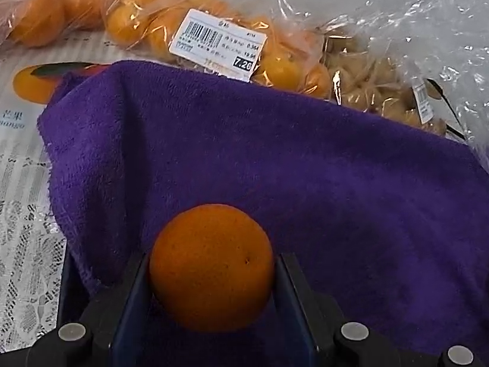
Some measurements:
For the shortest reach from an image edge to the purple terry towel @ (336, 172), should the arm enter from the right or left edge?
Right
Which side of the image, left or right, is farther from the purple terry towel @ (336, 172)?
Left
